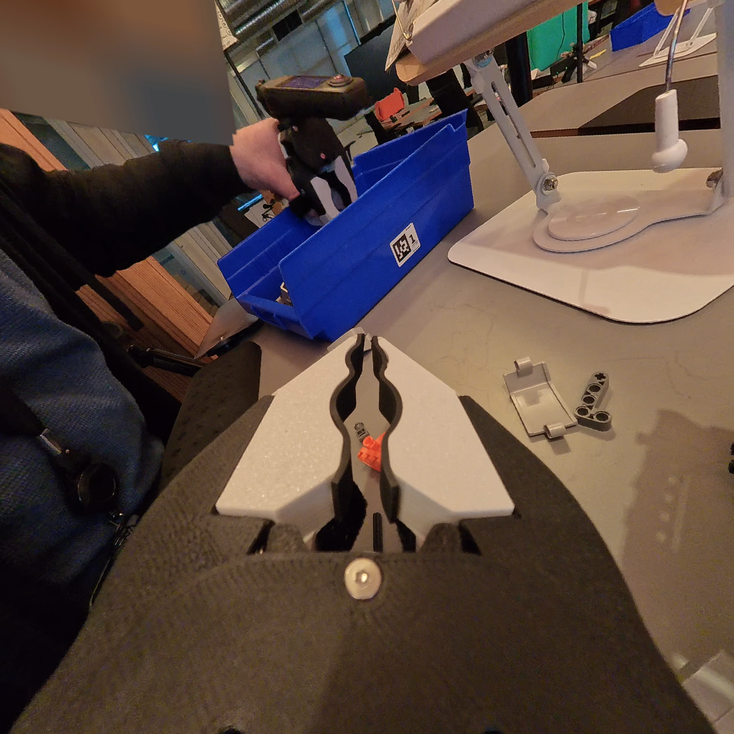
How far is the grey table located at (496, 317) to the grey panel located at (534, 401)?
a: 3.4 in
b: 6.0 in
a

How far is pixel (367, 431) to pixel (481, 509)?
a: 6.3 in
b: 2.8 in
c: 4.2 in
a

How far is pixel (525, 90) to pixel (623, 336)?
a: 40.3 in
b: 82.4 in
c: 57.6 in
a

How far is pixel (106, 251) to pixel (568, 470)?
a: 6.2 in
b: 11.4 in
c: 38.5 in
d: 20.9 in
d

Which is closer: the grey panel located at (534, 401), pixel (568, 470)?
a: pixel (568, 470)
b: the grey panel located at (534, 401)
a

